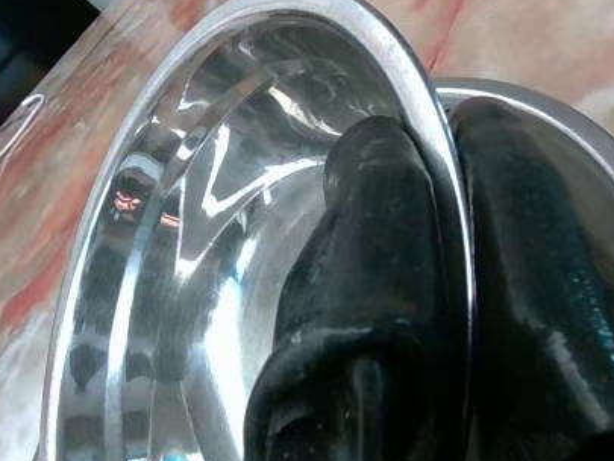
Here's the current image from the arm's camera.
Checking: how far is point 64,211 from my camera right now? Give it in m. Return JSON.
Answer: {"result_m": 0.431}
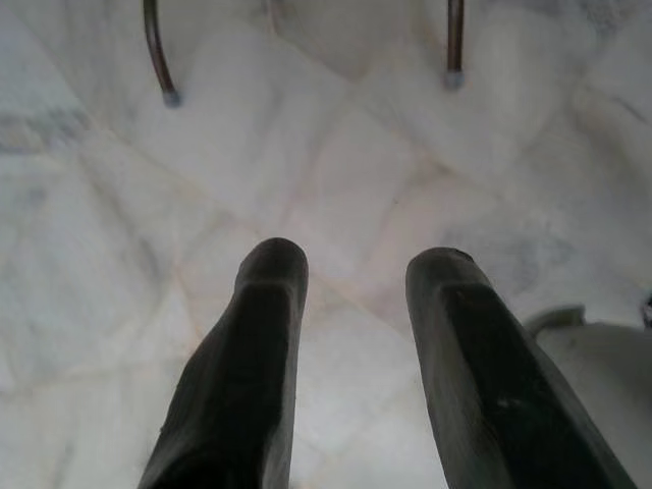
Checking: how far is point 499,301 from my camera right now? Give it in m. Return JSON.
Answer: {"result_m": 0.073}
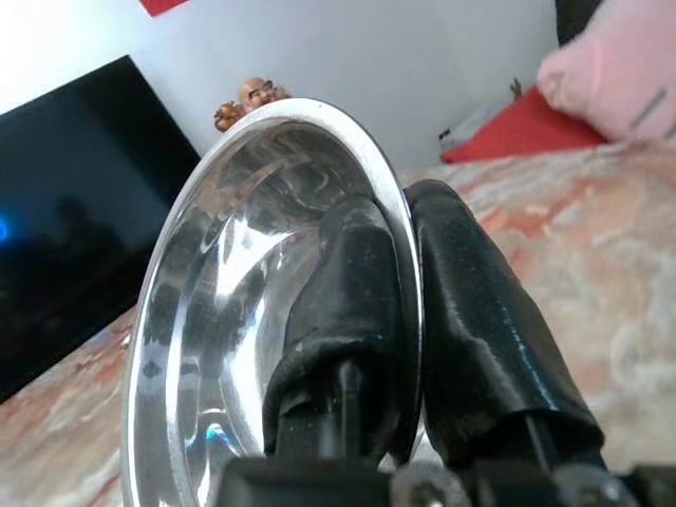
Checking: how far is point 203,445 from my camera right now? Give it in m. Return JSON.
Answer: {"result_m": 0.163}
